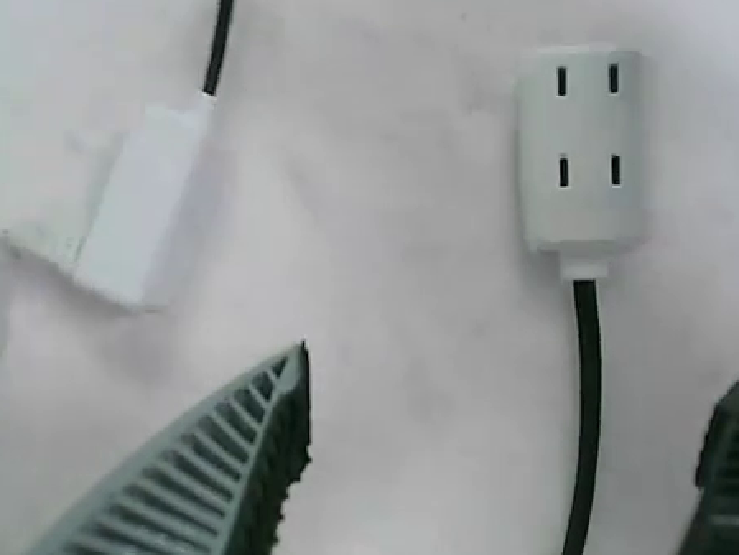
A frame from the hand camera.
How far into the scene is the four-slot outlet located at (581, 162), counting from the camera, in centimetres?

~19.0 centimetres

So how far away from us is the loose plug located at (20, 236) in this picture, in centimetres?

~21.6 centimetres

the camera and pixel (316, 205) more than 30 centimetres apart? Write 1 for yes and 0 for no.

0

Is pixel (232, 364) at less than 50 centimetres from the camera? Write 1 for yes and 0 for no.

1

